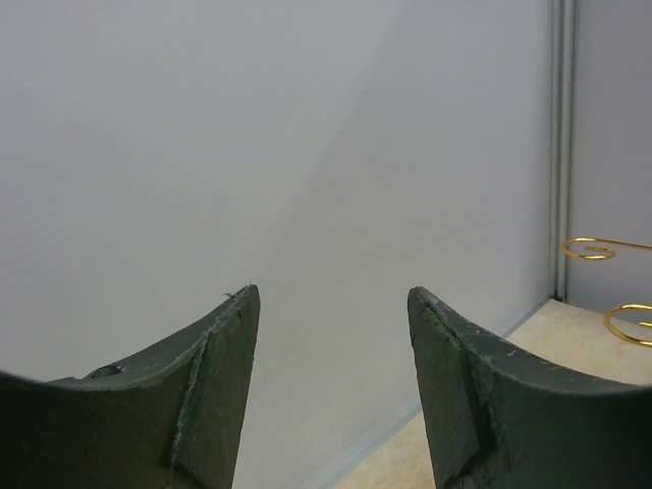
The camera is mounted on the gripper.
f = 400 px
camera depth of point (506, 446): 6.5 centimeters
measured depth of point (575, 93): 71.4 centimeters
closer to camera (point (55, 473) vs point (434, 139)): point (55, 473)
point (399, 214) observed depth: 56.2 centimeters
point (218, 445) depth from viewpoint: 9.9 centimeters
